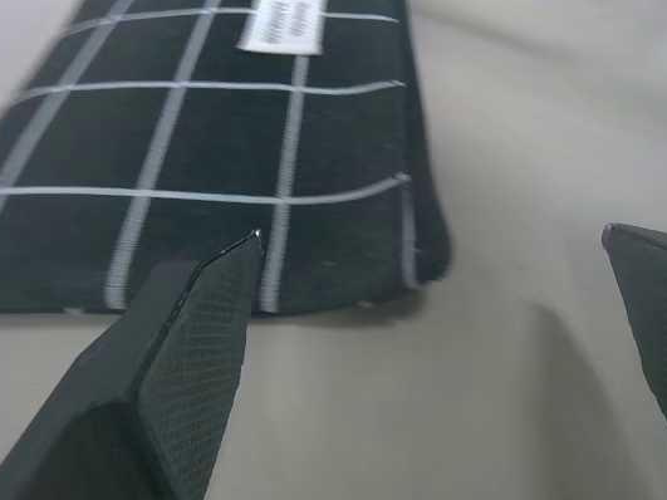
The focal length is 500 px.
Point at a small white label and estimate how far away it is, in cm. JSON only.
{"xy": [287, 19], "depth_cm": 17.0}
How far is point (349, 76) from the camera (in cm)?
15.4
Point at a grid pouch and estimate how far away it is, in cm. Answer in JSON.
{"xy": [156, 141], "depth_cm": 13.4}
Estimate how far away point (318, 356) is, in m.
0.112
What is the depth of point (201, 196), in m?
0.124
